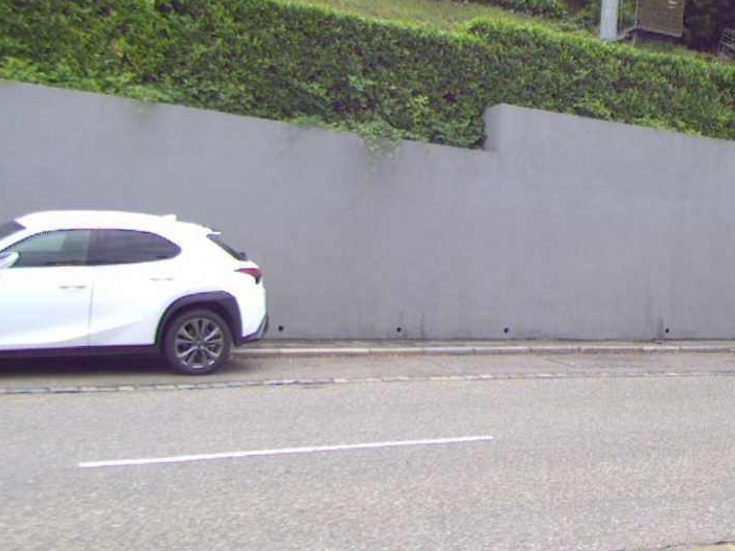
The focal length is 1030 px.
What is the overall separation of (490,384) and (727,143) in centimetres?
788

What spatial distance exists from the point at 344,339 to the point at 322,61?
3.94 metres

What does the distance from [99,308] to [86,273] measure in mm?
363

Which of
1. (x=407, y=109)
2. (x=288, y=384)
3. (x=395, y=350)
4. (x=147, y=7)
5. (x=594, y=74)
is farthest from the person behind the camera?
(x=594, y=74)

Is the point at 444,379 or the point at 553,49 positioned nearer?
the point at 444,379

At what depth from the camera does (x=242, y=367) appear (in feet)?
35.7

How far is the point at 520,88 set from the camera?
15.6 meters

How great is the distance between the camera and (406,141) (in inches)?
564

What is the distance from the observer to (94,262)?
1037 centimetres

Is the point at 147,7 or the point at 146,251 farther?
the point at 147,7

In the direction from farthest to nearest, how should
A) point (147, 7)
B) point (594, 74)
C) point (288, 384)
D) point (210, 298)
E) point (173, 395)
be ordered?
point (594, 74)
point (147, 7)
point (210, 298)
point (288, 384)
point (173, 395)

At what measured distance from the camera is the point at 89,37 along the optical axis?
43.7 ft

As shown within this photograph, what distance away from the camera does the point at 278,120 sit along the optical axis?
13666 mm

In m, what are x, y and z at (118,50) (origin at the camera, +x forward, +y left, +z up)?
(13.88, 3.21, 2.82)

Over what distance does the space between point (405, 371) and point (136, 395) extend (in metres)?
3.01

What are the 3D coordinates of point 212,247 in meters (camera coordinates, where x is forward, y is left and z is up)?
(10.97, 1.59, 0.29)

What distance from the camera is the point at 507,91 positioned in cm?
1545

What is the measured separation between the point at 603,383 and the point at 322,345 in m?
3.62

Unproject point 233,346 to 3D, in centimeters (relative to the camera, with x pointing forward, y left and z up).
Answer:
(1230, 153, -79)

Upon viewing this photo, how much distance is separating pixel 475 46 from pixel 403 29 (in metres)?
1.17

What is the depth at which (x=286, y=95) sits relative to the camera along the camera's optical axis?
14284 millimetres

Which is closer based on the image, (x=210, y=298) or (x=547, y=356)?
(x=210, y=298)

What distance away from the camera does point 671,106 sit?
54.0 feet
